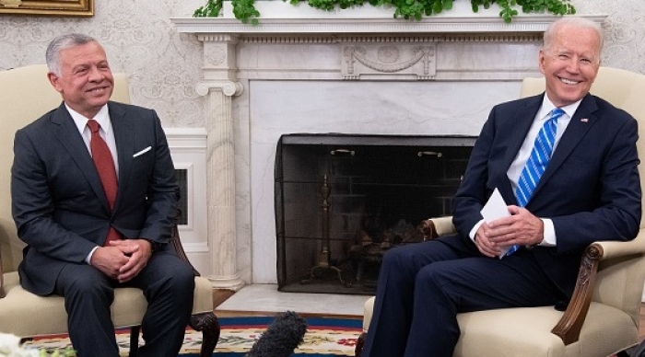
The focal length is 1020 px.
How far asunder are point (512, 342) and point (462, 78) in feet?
8.84

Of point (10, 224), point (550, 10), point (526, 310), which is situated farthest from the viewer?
point (550, 10)

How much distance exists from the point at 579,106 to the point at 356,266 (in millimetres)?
2453

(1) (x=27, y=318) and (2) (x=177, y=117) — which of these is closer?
(1) (x=27, y=318)

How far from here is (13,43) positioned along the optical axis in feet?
18.9

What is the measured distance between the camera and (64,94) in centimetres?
365

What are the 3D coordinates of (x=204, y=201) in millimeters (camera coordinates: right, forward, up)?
(-663, 5715, -126)

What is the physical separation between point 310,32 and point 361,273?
135 centimetres

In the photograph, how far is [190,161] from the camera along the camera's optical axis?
570cm

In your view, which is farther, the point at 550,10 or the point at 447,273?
the point at 550,10

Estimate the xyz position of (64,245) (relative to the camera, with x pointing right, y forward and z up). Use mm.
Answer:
(-878, 3469, -227)

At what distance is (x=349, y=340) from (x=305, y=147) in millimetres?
1455

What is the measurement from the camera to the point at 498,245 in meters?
3.25

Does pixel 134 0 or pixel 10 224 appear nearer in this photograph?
pixel 10 224

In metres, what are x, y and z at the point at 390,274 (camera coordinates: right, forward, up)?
(0.22, 3.29, -0.31)

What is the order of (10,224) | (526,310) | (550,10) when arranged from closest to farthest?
(526,310) → (10,224) → (550,10)

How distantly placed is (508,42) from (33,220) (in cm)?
280

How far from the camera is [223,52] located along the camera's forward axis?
5480 millimetres

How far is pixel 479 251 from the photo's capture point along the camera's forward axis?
340 centimetres

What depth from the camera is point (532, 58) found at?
5289 millimetres

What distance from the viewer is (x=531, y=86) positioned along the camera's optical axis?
3863 millimetres

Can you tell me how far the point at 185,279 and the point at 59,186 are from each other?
0.56 m

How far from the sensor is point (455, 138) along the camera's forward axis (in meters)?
5.32
